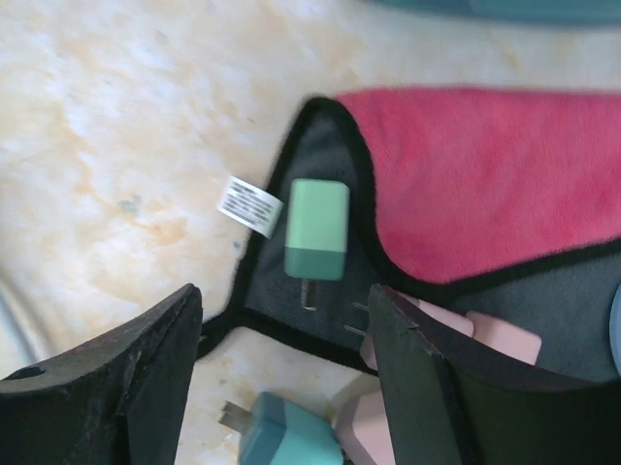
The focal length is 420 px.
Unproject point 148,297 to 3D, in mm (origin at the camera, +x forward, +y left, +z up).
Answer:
(227, 89, -36)

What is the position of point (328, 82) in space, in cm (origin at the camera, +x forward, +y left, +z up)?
(23.7, -1.0, 8.4)

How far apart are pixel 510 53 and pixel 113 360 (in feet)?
0.86

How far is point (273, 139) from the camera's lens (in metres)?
0.23

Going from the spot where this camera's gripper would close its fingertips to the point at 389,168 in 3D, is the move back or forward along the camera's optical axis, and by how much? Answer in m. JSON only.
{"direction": "forward", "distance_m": 0.057}

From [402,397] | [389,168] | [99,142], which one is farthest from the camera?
[99,142]

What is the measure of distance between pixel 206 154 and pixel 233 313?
8.9 centimetres

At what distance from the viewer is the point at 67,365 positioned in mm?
76

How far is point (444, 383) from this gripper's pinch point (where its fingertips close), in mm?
78

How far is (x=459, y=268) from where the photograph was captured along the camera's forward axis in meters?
0.23

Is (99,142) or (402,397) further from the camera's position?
(99,142)

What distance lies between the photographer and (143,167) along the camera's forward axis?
0.23 m

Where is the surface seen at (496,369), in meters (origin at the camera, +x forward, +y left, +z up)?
(0.076, -0.033, -0.025)

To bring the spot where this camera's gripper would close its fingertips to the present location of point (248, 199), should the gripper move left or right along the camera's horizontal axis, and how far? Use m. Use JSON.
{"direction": "left", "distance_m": 0.025}

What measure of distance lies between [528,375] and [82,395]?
0.236 ft

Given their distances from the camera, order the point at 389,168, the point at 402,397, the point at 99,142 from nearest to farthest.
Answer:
the point at 402,397, the point at 389,168, the point at 99,142

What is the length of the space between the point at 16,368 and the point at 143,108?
0.16 meters

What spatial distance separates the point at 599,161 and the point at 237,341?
224 millimetres

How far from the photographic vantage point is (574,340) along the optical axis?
0.24 metres

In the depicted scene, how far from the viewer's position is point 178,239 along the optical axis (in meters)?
0.23

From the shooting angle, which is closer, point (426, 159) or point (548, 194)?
point (426, 159)

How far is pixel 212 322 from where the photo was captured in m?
0.23

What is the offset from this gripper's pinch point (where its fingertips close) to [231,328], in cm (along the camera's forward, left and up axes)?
(7.9, 3.5, -3.1)

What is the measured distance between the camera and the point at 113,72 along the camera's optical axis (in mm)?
227

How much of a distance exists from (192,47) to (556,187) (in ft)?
0.71

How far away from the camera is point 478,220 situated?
0.23 metres

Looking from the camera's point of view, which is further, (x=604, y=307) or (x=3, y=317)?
(x=604, y=307)
